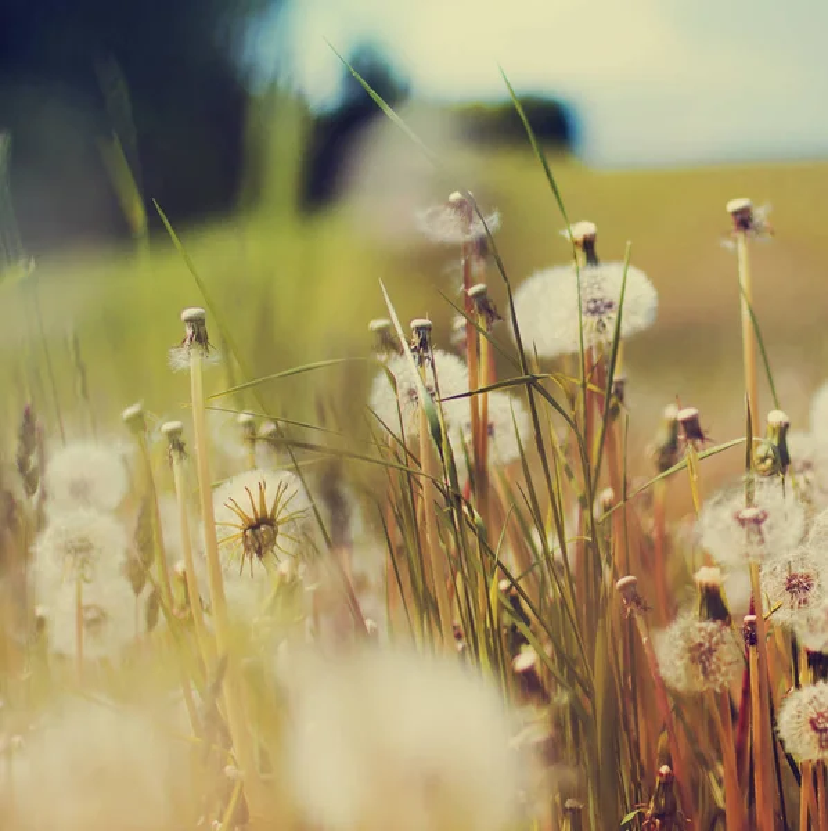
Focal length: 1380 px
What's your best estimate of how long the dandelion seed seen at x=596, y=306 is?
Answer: approximately 5.5cm
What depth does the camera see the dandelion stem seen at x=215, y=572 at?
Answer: approximately 45.0cm
